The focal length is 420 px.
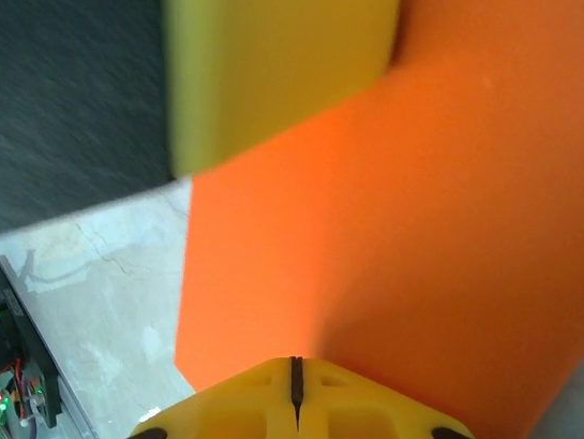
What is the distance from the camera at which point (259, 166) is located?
0.100 m

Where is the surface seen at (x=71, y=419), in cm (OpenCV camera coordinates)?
(-17.4, 15.7, 32.7)

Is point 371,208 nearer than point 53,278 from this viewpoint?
Yes

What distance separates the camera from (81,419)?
11.71 inches

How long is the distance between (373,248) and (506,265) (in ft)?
0.079

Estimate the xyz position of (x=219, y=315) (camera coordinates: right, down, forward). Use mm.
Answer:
(-22, 29, 127)

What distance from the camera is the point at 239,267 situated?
114mm

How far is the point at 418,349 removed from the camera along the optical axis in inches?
3.03

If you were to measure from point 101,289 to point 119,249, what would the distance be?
0.136 ft

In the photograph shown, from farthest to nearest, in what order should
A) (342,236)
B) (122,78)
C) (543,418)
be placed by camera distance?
(342,236) > (543,418) > (122,78)

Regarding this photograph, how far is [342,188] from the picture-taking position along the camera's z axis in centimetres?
8.3

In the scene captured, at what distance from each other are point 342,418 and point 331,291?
0.027m

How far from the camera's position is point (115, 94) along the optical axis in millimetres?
43

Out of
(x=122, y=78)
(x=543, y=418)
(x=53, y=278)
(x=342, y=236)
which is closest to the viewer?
(x=122, y=78)

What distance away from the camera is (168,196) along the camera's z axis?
0.135 meters

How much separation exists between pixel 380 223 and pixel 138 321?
0.443ft

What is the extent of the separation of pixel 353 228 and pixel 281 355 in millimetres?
45

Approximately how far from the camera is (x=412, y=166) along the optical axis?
71mm

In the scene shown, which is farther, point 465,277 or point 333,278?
point 333,278

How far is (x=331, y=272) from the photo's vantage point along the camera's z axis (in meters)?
0.089

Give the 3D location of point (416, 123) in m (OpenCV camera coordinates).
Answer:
(0.020, -0.016, 0.069)

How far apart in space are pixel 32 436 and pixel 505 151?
19.77 inches
